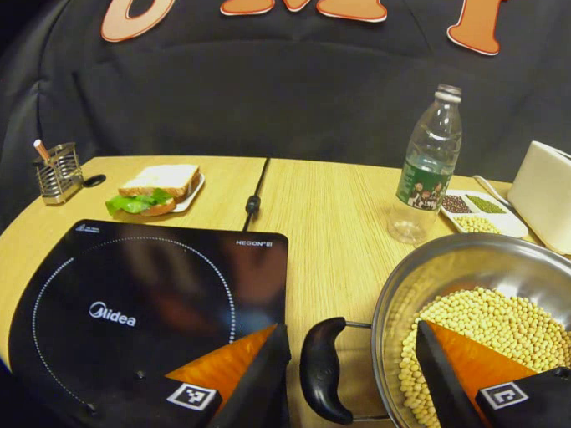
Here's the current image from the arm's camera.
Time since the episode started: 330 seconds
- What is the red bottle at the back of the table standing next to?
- The bottle is not red but clear with a green label, and it stands next to a white tray of beans or grains.
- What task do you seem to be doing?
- Handling a metal pot of yellow beans
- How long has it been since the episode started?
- It has been 330 seconds since the episode started.
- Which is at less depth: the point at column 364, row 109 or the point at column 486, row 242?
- the point at column 486, row 242
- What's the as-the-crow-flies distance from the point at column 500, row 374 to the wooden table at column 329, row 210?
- 13.0 inches
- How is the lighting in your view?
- The scene is lit well enough to see the items on the table clearly, though the backdrop behind them is dark.
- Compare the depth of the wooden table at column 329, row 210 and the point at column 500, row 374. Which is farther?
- the wooden table at column 329, row 210
